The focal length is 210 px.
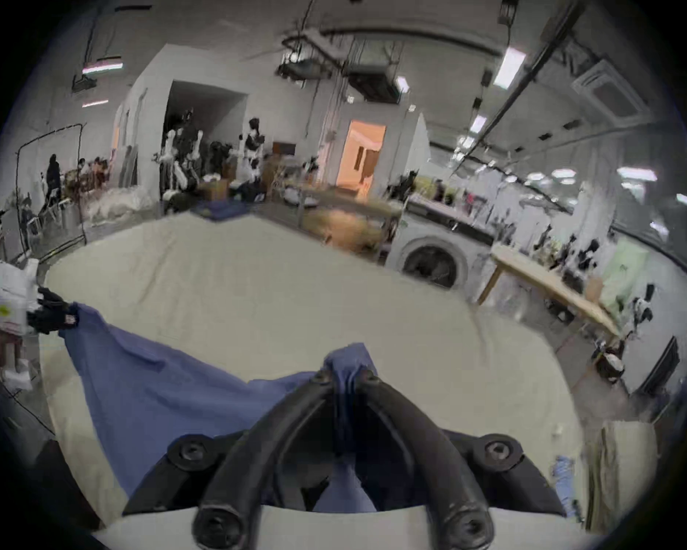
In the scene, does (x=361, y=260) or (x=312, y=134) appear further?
(x=312, y=134)

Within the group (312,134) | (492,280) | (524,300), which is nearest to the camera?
(492,280)

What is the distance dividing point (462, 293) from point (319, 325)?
108.1 centimetres

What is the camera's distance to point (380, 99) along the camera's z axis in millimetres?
4464

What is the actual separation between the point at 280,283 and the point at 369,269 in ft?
1.259

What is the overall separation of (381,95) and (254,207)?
4.462m

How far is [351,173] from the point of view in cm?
596.9

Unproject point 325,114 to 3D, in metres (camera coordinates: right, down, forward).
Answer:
(-0.500, -4.478, 4.727)

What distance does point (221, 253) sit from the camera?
0.663 meters

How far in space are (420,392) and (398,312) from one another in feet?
0.895

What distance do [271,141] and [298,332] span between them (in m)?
5.591

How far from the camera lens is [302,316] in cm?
51.0

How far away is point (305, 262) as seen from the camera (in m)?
0.761

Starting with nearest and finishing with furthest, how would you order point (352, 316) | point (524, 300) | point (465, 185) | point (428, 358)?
1. point (428, 358)
2. point (352, 316)
3. point (524, 300)
4. point (465, 185)

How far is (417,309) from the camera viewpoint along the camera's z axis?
0.657m

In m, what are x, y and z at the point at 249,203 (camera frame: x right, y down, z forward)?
(-1.669, -1.262, 3.348)

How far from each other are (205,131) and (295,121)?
2487 mm

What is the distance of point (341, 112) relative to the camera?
5.070 meters

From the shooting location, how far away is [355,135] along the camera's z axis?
5389mm

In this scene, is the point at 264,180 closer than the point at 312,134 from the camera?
Yes

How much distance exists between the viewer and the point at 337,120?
16.939 feet

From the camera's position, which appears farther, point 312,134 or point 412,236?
point 312,134

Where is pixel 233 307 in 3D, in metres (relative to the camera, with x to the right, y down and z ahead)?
(-0.271, 0.080, 0.466)
